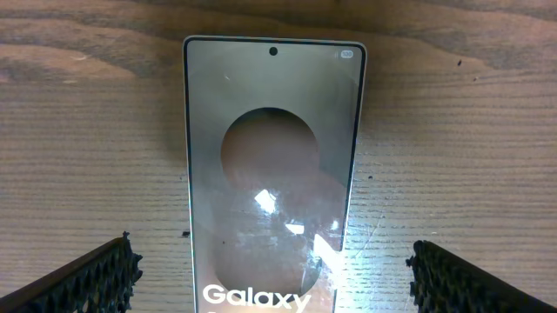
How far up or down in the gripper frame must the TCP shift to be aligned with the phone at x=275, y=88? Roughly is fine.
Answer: up 2in
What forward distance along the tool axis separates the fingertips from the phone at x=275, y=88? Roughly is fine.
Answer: about 2in
